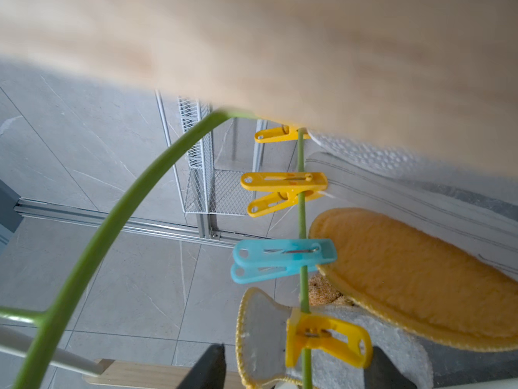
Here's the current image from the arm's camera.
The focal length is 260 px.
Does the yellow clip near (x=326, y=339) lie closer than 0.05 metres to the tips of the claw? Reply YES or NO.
YES.

